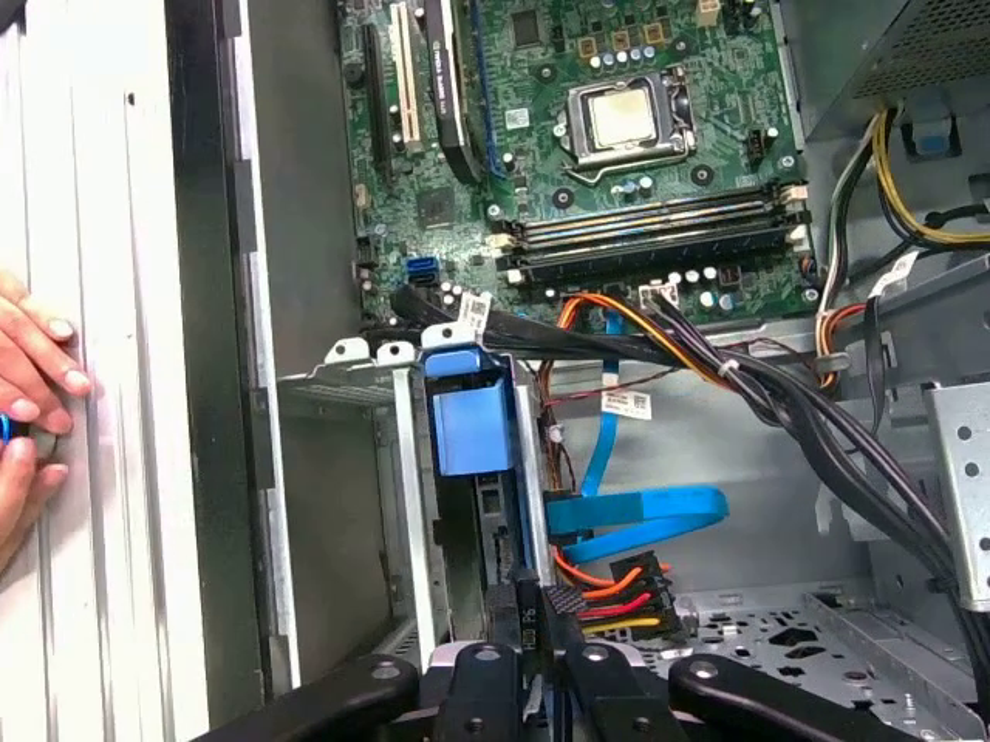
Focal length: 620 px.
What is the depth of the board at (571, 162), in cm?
34.5
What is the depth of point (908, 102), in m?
0.30
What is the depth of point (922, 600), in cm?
26.2
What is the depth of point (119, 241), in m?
0.41
